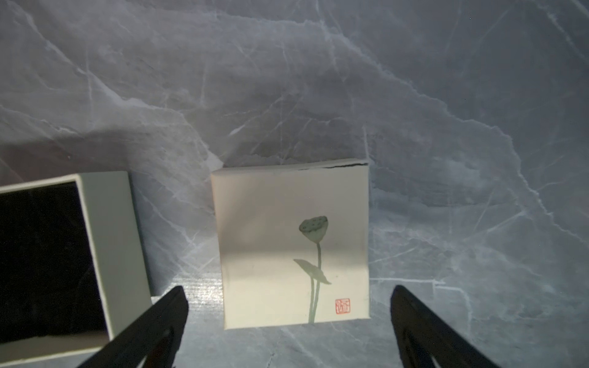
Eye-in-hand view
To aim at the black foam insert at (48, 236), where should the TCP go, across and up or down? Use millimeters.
left by 151, up by 1
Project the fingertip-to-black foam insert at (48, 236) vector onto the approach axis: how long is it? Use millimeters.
36
